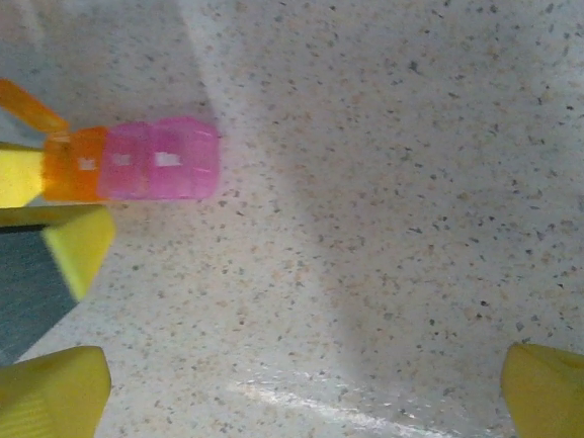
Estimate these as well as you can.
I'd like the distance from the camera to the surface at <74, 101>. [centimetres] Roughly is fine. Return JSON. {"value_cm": 26}
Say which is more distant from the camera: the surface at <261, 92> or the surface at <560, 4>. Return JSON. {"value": "surface at <261, 92>"}
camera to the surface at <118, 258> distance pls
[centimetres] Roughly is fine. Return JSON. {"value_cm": 24}
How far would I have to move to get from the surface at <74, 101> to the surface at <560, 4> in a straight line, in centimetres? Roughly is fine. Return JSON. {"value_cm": 27}
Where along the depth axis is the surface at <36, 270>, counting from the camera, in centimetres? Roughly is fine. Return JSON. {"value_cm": 15}
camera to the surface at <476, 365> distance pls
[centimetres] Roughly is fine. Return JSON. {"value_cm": 15}
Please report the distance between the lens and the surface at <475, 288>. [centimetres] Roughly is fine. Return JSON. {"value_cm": 15}
